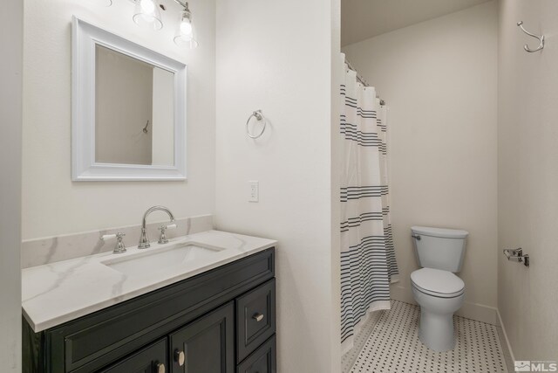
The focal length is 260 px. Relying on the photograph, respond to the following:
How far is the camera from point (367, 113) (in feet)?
6.63

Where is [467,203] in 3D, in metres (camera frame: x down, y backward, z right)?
(0.15, -2.25, 1.66)

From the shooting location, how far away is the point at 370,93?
2.05m

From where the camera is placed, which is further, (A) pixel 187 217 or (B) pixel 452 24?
(B) pixel 452 24

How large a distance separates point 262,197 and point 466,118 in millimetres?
2016

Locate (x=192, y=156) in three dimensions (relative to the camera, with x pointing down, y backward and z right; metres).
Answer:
(-0.18, -1.57, -0.53)

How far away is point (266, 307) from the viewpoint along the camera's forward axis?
1290 mm

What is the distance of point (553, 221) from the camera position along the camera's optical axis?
0.99m

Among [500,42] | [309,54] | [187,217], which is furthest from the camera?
[500,42]

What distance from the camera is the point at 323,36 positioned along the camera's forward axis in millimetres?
1242

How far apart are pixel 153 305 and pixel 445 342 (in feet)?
6.70

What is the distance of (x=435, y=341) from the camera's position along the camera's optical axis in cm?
186

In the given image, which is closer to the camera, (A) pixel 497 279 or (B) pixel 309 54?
(B) pixel 309 54

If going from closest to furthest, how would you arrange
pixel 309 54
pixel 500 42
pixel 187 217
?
pixel 309 54 → pixel 187 217 → pixel 500 42

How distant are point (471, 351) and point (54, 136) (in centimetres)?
279

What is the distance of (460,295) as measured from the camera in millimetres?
1805

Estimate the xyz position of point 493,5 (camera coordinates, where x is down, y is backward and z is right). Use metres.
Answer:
(-1.50, -2.13, 1.78)

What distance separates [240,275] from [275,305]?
14.1 inches

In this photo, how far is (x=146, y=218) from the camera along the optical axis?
4.29 ft

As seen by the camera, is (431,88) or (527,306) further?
(431,88)

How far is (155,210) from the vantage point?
1308 mm

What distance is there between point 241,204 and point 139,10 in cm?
109

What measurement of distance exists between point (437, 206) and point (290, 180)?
1.74 m
